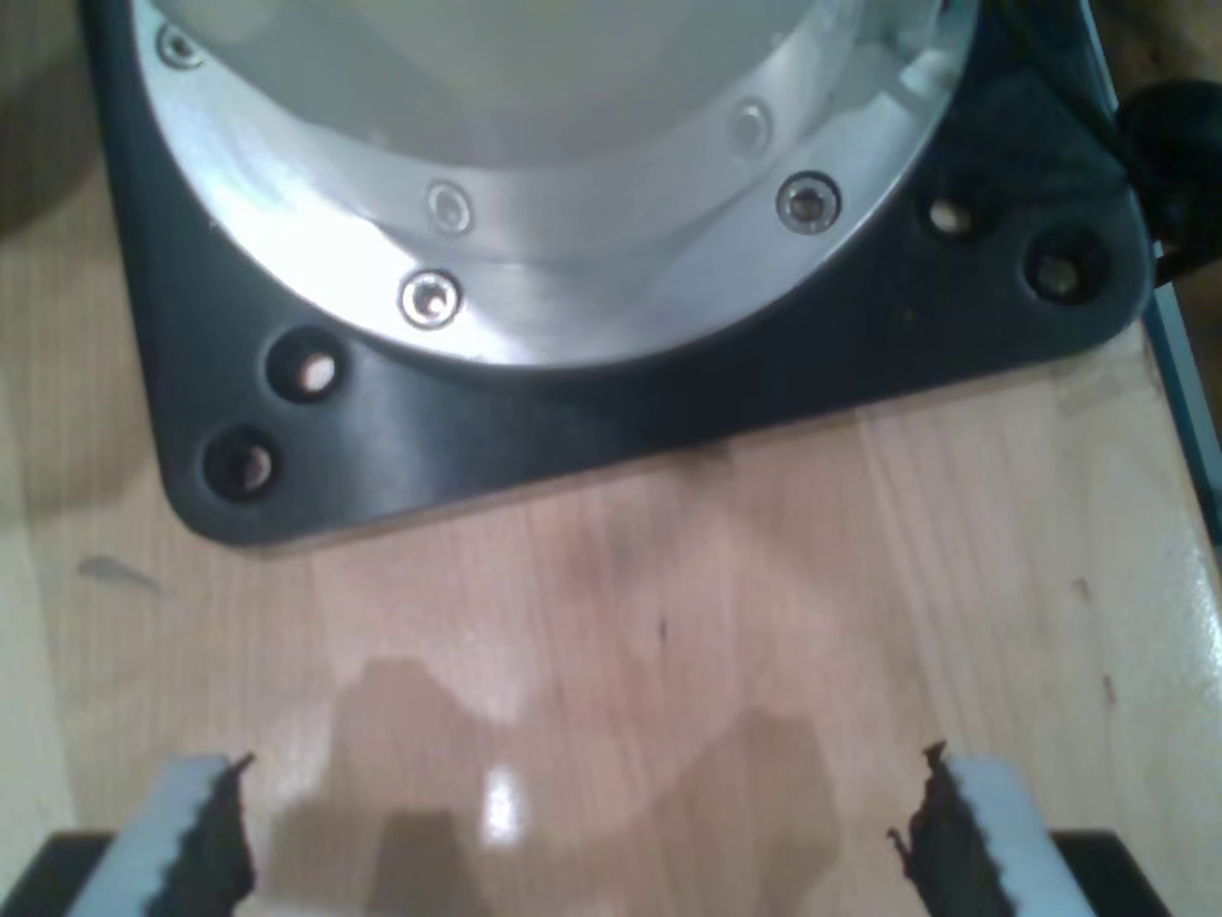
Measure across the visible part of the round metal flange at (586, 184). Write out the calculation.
Actual span ≈ 9.8 cm
Endpoints: (191, 184), (898, 184)
Span in the image = 898 − 191 = 707 px
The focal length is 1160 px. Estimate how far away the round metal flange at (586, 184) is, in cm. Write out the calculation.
Depth = focal length × actual span ÷ span in the image = 1160 × 9.8 ÷ 707 = 16.1 cm
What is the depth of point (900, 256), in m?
0.17
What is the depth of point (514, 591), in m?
0.17
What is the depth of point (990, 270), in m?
0.16
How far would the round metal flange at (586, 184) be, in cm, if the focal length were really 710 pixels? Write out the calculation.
Depth = focal length × actual span ÷ span in the image = 710 × 9.8 ÷ 707 = 9.8 cm
